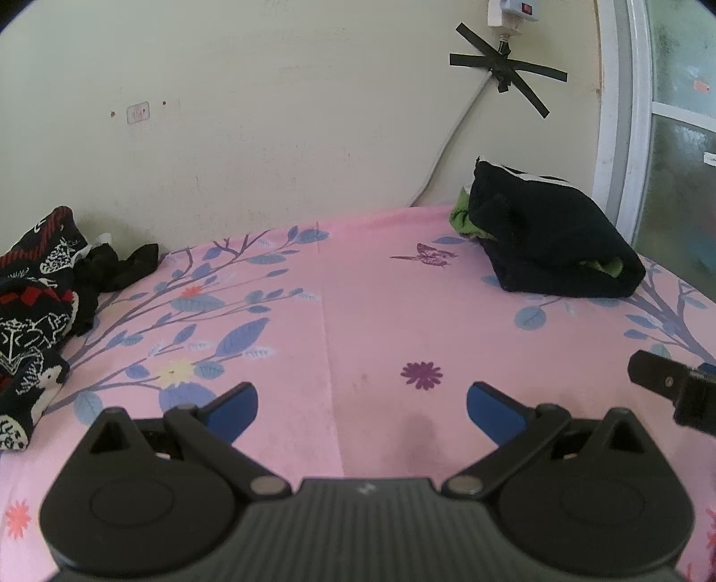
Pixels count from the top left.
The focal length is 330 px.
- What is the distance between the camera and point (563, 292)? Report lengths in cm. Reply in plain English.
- The estimated depth of point (563, 292) from the camera is 27.2 cm.
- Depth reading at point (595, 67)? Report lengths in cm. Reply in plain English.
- Point (595, 67) has a depth from the camera of 38.2 cm.
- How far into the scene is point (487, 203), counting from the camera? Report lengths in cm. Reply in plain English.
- Seen from the camera, point (487, 203) lies at a depth of 30.4 cm.
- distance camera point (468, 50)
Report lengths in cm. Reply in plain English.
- The scene depth at point (468, 50) is 34.8 cm.
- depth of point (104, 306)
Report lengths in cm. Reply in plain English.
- Along the camera's viewing axis, point (104, 306) is 30.0 cm out.
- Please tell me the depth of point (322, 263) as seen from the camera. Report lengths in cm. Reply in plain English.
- The depth of point (322, 263) is 36.0 cm.
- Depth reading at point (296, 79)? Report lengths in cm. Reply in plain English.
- The scene depth at point (296, 79) is 33.2 cm.
